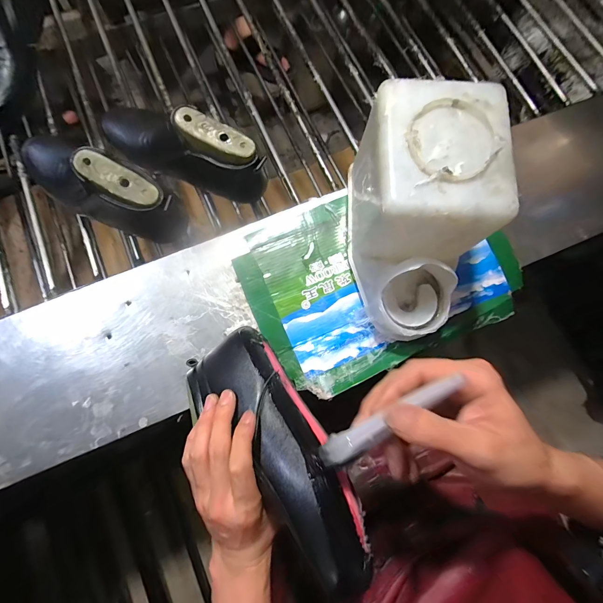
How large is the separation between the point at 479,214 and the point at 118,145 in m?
0.516

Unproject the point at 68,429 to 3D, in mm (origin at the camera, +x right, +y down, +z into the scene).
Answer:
(-297, 163, 412)

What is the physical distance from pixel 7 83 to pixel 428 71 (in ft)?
2.420

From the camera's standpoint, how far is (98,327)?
439mm

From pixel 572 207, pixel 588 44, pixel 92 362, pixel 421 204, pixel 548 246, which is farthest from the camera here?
pixel 548 246

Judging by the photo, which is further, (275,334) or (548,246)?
(548,246)

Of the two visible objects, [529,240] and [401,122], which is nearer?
[401,122]

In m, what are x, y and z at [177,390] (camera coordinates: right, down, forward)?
(-0.163, 0.117, 0.425)

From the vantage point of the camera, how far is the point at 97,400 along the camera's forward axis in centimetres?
42.0

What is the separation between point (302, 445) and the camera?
28.3 cm

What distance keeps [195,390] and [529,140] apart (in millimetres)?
1202

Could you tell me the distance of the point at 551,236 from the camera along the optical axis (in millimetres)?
1160

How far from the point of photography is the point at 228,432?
300 millimetres

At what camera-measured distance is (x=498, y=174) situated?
30.2 cm

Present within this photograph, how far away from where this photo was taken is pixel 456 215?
29.7 cm

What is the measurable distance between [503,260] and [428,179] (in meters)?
0.249

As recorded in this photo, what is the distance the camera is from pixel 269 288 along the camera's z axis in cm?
44.2

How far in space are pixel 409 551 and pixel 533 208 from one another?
1.252m

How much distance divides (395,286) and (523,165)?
102.5 centimetres

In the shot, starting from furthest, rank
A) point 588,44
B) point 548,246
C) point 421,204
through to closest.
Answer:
point 548,246, point 588,44, point 421,204

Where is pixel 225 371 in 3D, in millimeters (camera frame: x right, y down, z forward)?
(-83, 77, 352)

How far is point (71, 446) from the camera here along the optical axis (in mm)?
409

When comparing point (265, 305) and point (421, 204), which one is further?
point (265, 305)
